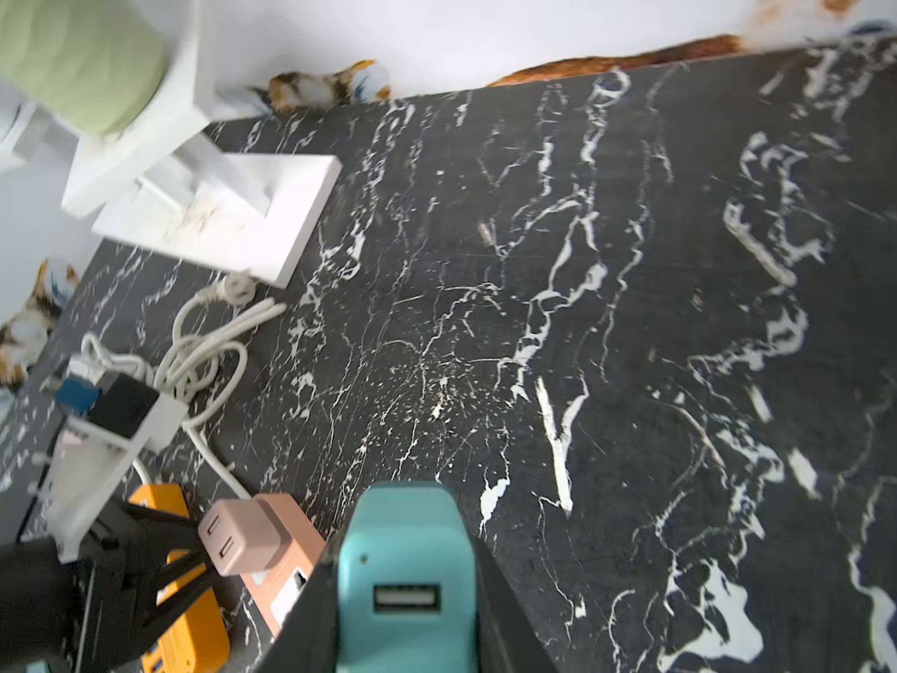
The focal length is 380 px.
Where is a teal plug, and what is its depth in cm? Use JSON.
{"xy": [408, 568], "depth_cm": 7.4}
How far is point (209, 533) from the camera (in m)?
0.25
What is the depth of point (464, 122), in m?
0.38
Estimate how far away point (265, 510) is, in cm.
28.6
